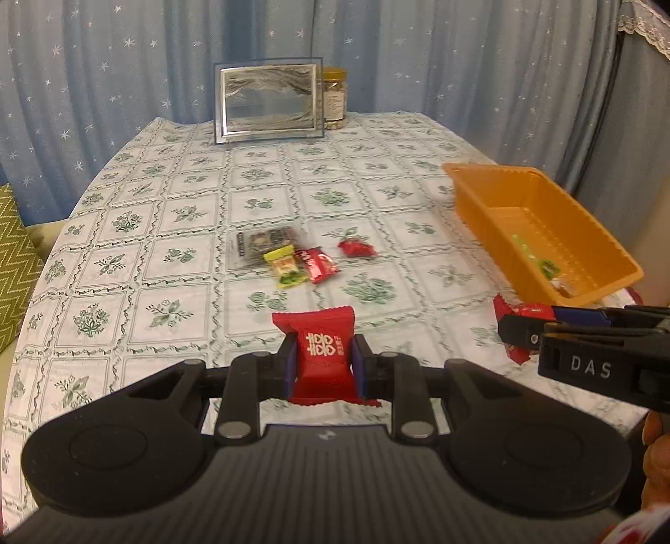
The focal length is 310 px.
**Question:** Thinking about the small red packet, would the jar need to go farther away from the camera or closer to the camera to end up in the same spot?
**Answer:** closer

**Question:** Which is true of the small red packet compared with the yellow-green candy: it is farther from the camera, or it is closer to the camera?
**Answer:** closer

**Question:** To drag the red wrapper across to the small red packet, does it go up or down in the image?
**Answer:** down

